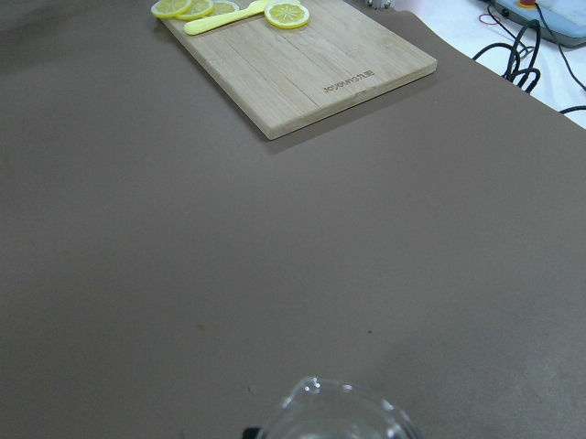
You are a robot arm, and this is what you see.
The estimated depth of point (217, 71) from the camera is 502 mm.
distance from point (558, 359) to point (171, 299) is roughly 287 mm
Seen from the camera, of point (439, 180) and point (171, 299) the further one is point (439, 180).
From the lens, point (367, 145) is about 443 mm away.
The picture puts point (299, 36) at a depth of 551 mm.
From where the picture was taken, point (33, 165) is about 423 mm away.
